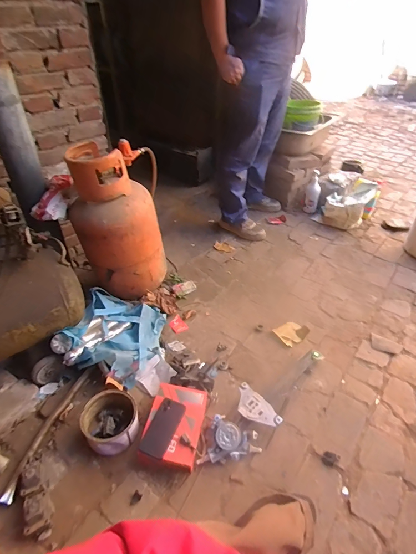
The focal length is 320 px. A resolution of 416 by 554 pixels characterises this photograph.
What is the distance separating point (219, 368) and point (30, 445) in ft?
1.969

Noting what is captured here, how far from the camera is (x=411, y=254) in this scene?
159.6 cm

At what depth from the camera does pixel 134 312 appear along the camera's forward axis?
122.2 cm

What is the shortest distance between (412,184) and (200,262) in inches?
68.41

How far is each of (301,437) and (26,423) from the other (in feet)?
2.683

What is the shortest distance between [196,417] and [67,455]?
1.270 feet

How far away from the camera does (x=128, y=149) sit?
1126 millimetres

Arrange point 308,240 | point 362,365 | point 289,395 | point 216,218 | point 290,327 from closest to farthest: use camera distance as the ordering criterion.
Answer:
point 289,395
point 362,365
point 290,327
point 308,240
point 216,218

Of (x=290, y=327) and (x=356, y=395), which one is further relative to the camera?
(x=290, y=327)

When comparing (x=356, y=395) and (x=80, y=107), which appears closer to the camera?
(x=356, y=395)

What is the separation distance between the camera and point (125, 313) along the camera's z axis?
1.222 meters

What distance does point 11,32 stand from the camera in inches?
40.66

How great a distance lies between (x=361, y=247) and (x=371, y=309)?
0.480m

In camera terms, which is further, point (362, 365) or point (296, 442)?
point (362, 365)

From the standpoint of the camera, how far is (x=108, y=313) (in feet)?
3.904

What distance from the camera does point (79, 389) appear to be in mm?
1021

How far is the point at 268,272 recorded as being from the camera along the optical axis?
156.3 centimetres

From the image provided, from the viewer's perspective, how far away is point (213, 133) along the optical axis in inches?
74.25

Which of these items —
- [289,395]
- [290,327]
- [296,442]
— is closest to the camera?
[296,442]

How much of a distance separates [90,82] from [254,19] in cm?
68.7

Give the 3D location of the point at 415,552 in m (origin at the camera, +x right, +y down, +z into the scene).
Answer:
(0.486, 0.648, 0.748)

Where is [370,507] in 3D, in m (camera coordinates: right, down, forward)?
(0.417, 0.590, 0.816)

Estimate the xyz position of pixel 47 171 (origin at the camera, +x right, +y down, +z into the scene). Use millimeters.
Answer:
(-578, -382, 1152)
